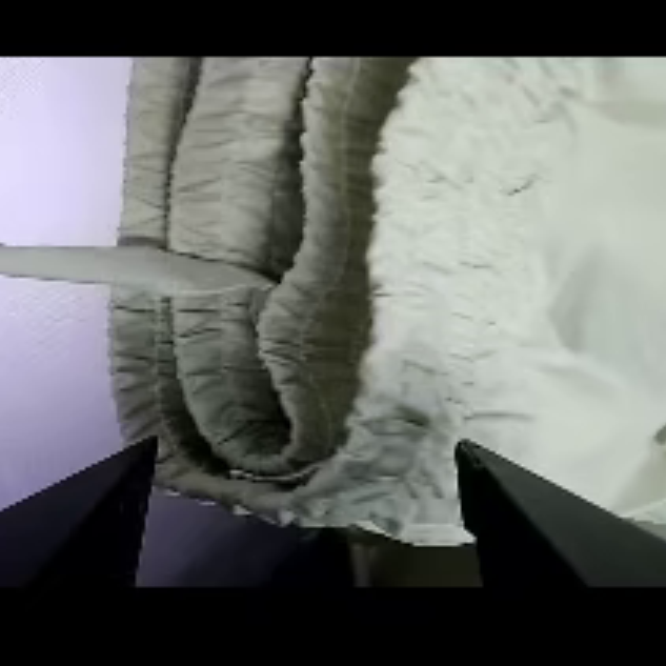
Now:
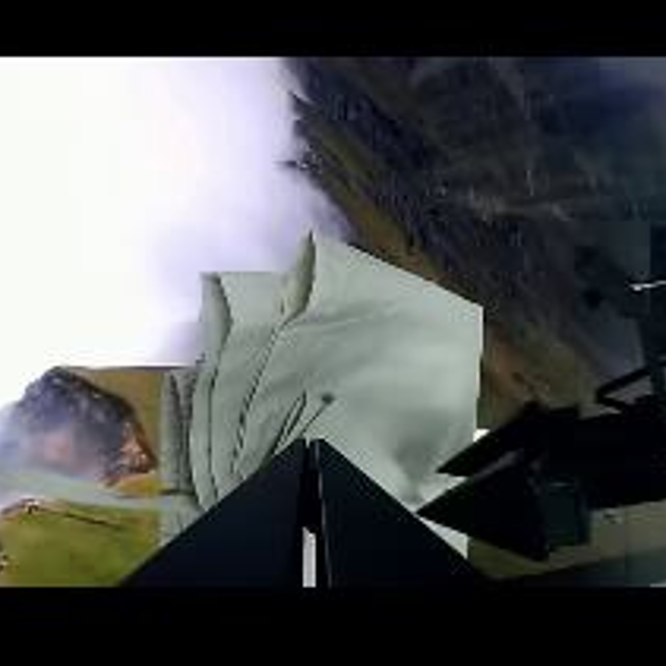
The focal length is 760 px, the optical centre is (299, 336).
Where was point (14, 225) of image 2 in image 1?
out of view
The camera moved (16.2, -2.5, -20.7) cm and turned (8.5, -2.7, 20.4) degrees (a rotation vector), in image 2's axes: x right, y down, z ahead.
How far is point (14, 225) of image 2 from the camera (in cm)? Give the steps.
In image 1: out of view, so can't triangulate
Depth ≈ 33.1 cm
